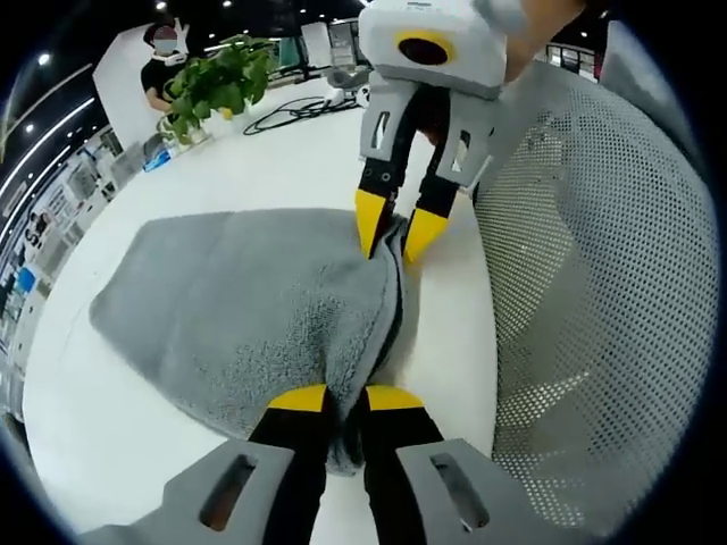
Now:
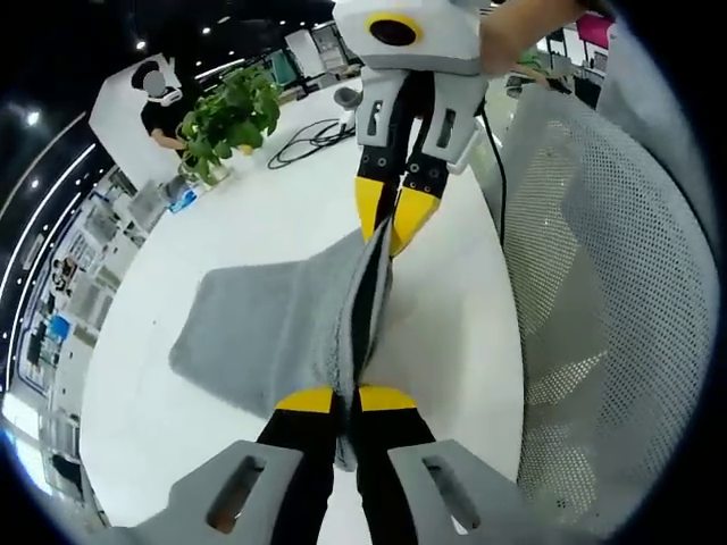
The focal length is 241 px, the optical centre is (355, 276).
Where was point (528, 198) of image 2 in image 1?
[516, 172]
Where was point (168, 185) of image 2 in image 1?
[146, 143]
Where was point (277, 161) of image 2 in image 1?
[254, 128]
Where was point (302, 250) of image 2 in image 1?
[246, 205]
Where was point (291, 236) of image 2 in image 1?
[240, 192]
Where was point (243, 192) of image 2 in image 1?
[212, 154]
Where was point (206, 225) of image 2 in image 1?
[169, 182]
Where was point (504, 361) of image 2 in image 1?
[472, 362]
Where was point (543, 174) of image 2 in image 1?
[535, 147]
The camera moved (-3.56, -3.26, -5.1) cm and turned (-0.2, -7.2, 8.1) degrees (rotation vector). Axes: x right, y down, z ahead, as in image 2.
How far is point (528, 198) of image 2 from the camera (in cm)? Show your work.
In image 1: (516, 172)
Lens distortion: too large to triangulate
Depth ≈ 20.3 cm
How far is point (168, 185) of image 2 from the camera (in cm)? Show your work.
In image 1: (146, 143)
Lens distortion: too large to triangulate
Depth ≈ 67.3 cm
